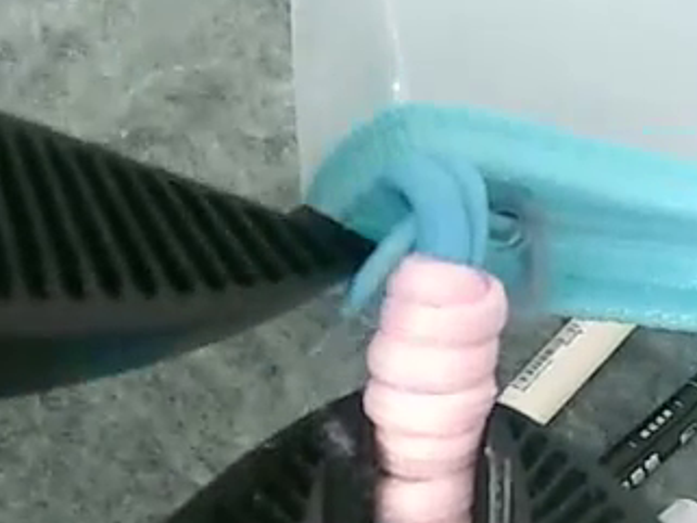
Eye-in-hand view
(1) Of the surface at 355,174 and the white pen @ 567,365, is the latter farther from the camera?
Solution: yes
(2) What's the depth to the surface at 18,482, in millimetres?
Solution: 213 mm
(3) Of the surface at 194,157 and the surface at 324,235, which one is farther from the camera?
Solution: the surface at 194,157
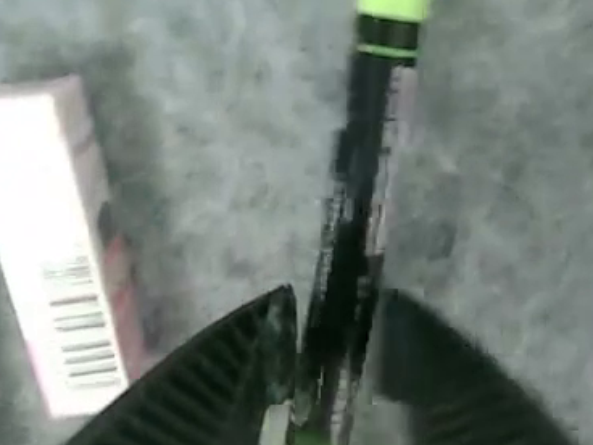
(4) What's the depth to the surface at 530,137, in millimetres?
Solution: 131 mm
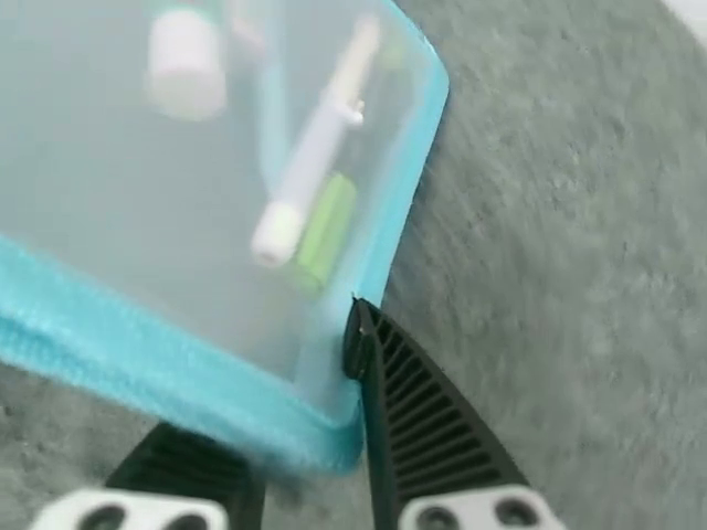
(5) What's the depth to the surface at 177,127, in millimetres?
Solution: 130 mm
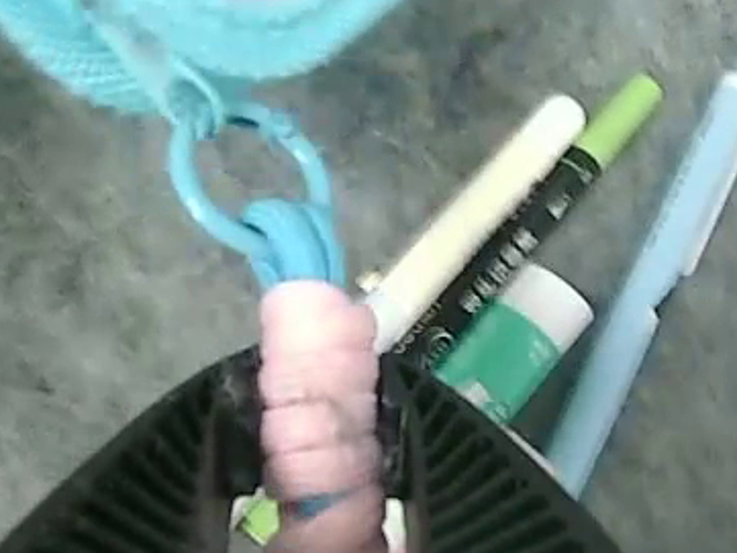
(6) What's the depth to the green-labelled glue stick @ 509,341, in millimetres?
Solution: 202 mm
